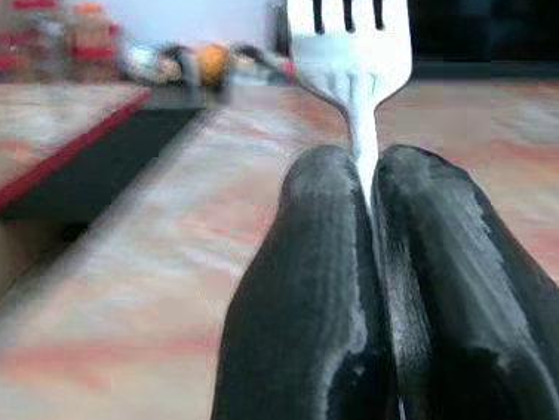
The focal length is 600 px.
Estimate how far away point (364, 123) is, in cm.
11.2
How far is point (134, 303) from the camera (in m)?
0.373
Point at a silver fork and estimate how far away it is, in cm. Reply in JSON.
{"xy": [358, 66], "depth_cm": 11.5}
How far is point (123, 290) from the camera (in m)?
0.388
